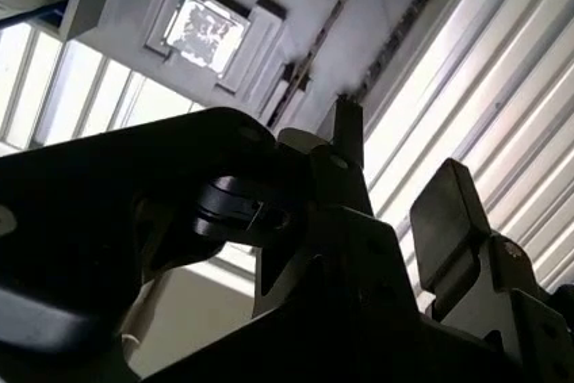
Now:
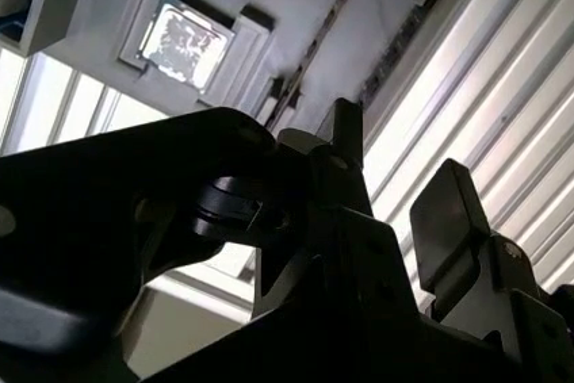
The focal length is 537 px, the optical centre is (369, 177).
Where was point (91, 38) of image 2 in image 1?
[120, 26]
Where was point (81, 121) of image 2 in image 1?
[109, 103]
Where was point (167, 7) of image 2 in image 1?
out of view
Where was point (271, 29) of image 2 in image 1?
[283, 18]
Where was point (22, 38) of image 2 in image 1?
[61, 25]
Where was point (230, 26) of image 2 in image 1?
[247, 15]
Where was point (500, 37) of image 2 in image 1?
[492, 27]
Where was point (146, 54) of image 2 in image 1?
[170, 41]
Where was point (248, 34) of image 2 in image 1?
[262, 23]
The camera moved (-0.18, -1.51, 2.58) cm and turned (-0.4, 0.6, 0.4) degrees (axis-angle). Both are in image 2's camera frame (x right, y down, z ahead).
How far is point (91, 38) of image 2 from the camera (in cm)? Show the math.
In image 1: (120, 26)
Lens distortion: small
Corrected for the turn = (120, 26) rotated by (0.4, -0.6, -0.4) degrees = (112, 23)
Shift in x = 112 - 91 = 21 px
Pixels from centre = 112 - 369 = -257 px
Depth = (focal length × move right - pixels from centre × move ahead) / shift = (537 × (-0.18) - (-257) × 2.58) / 21 = (-96.66 - (-663.06)) / 21 = 566.4 / 21 = 27.0 cm
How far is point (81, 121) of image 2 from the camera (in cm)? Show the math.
In image 1: (109, 103)
Lens distortion: small
Corrected for the turn = (109, 103) rotated by (0.4, -0.6, -0.4) degrees = (101, 101)
Shift in x = 101 - 81 = 20 px
Pixels from centre = 101 - 369 = -268 px
Depth = (focal length × move right - pixels from centre × move ahead) / shift = (537 × (-0.18) - (-268) × 2.58) / 20 = (-96.66 - (-691.44)) / 20 = 594.78 / 20 = 29.7 cm
